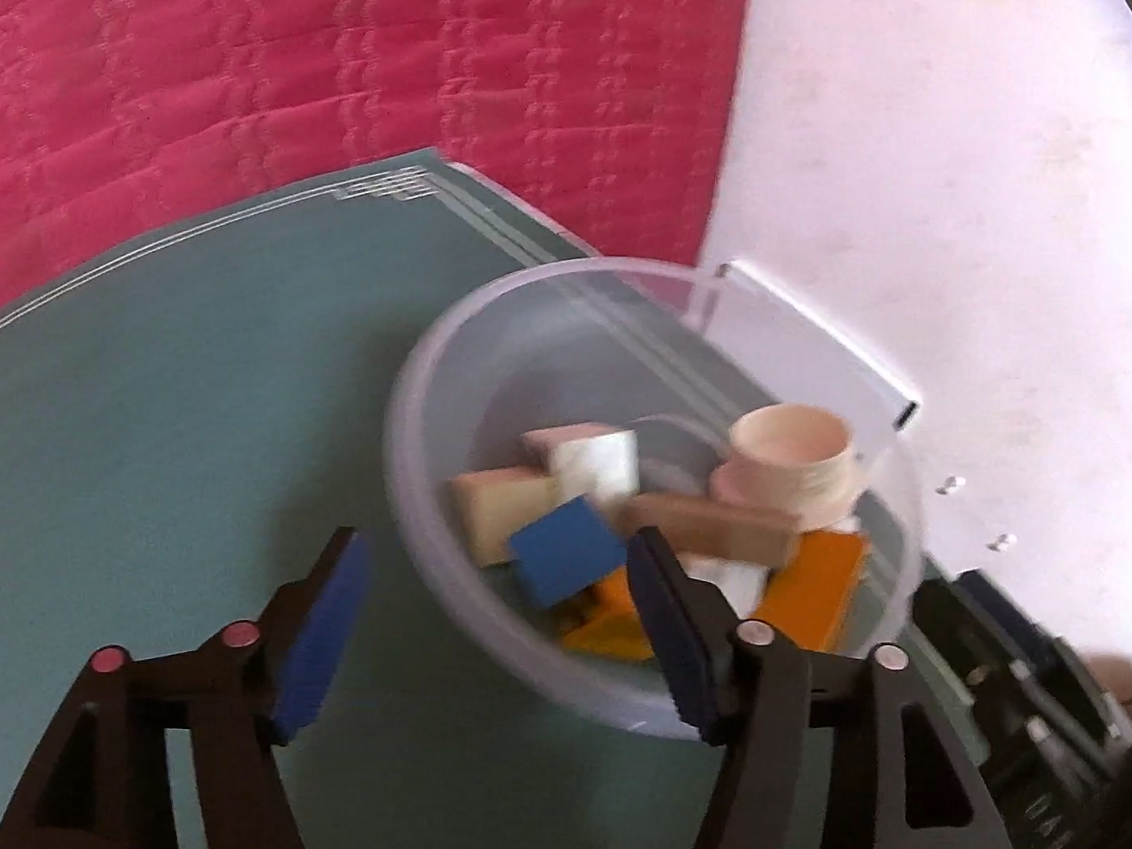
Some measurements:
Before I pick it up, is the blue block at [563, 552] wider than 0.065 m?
Nope
